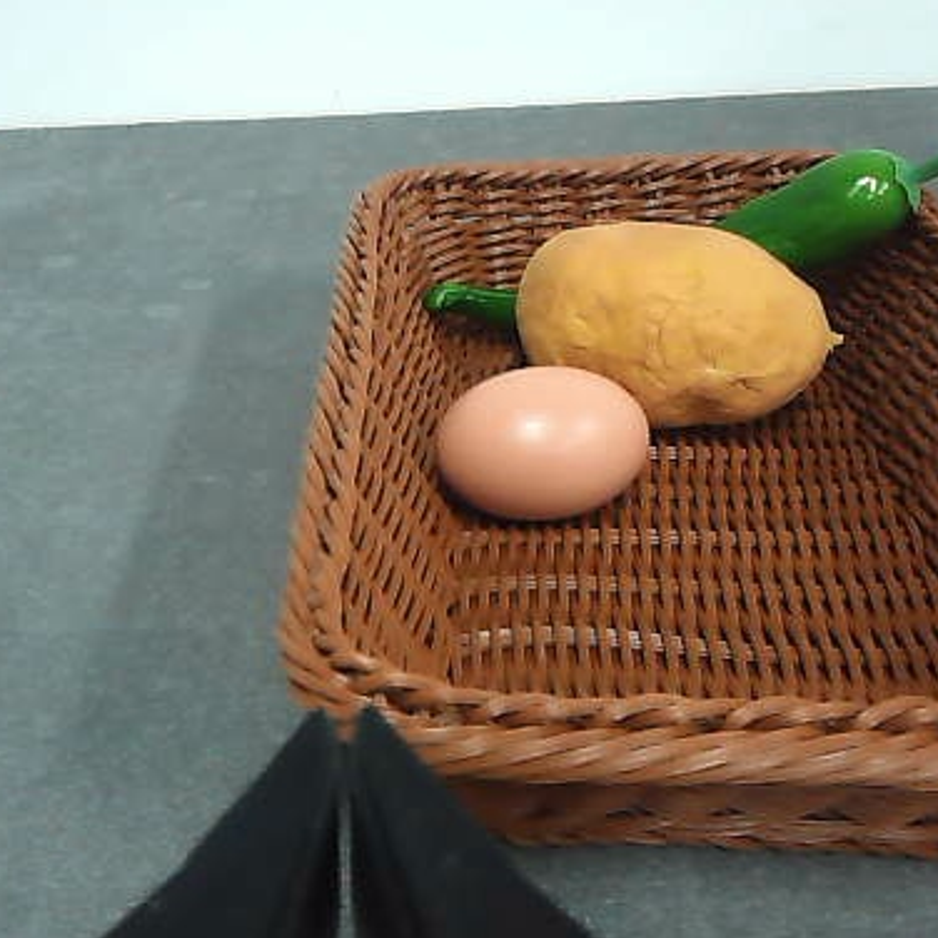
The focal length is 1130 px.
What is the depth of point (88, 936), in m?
0.234
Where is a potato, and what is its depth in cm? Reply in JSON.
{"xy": [674, 320], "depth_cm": 32.5}
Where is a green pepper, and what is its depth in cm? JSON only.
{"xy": [824, 208], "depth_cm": 36.7}
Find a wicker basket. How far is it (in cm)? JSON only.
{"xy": [729, 729], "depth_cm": 19.3}
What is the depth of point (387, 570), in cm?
26.6
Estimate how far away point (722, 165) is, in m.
0.415
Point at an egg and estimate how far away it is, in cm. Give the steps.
Location: (542, 442)
Edges: (437, 444), (649, 444)
Apparent size = 649 - 437 = 212 px
Physical size ≈ 5.8 cm
Depth = focal length * physical size / apparent size = 1130 * 5.8 / 212 = 30.9 cm
